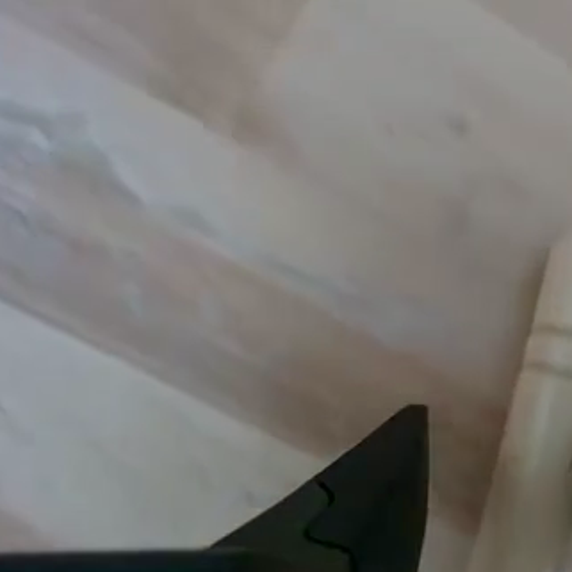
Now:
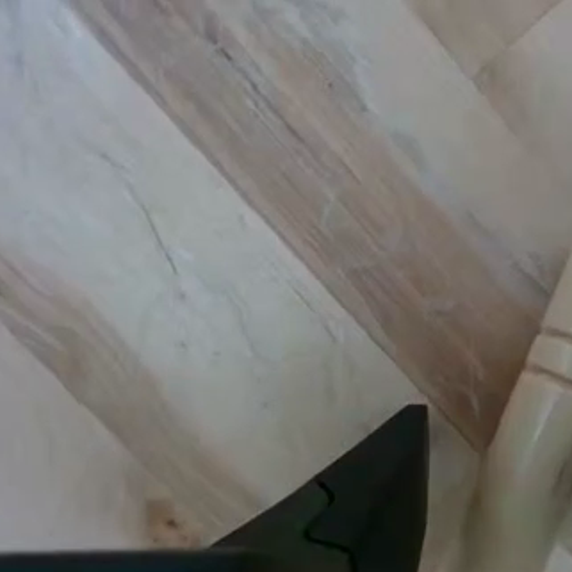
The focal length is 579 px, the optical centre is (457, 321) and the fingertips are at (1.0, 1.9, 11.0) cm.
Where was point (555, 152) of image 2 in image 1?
[333, 173]
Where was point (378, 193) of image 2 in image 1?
[177, 271]
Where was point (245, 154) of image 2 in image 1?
[33, 281]
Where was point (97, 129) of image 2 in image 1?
out of view
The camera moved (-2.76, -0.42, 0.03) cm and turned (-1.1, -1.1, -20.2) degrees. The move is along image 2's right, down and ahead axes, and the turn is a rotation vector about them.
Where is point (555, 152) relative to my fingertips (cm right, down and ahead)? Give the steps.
In image 1: (333, 173)
Lens distortion: small
Corrected for the turn = (333, 173) rotated by (1.1, 1.1, 20.2) degrees = (404, 130)
Shift in x = 404 - 555 = -151 px
Pixels from centre = 404 - 457 = -53 px
Depth = (focal length · move right - pixels from centre · move ahead) / shift = (579 · (-2.76) - (-53) · 0.03) / (-151) = (-1598.04 - (-1.59)) / (-151) = -1596.45 / (-151) = 10.6 cm
Right of the camera = (x - centre x) · depth / focal length = (555 - 457) · 10.6 / 579 = 1.8 cm
Down from the camera = (y - centre y) · depth / focal length = (152 - 321) · 10.6 / 579 = -3.1 cm
Offset = (right, down, depth) - fingertips = (1.8, -3.1, 10.6) - (1.0, 1.9, 11.0) = (0.8, -5.0, -0.4) cm
Would the fingertips close on that exact spot? no
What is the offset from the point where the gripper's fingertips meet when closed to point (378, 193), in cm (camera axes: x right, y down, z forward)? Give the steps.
In image 1: (177, 271)
Lens distortion: small
Corrected for the turn = (177, 271) rotated by (1.1, 1.1, 20.2) degrees = (226, 169)
Shift in x = 226 - 378 = -152 px
Pixels from centre = 226 - 457 = -231 px
Depth = (focal length · move right - pixels from centre · move ahead) / shift = (579 · (-2.76) - (-231) · 0.03) / (-152) = (-1598.04 - (-6.93)) / (-152) = -1591.11 / (-152) = 10.5 cm
Right of the camera = (x - centre x) · depth / focal length = (378 - 457) · 10.5 / 579 = -1.4 cm
Down from the camera = (y - centre y) · depth / focal length = (193 - 321) · 10.5 / 579 = -2.3 cm
Offset = (right, down, depth) - fingertips = (-1.4, -2.3, 10.5) - (1.0, 1.9, 11.0) = (-2.4, -4.2, -0.5) cm
Would the fingertips close on that exact spot? no
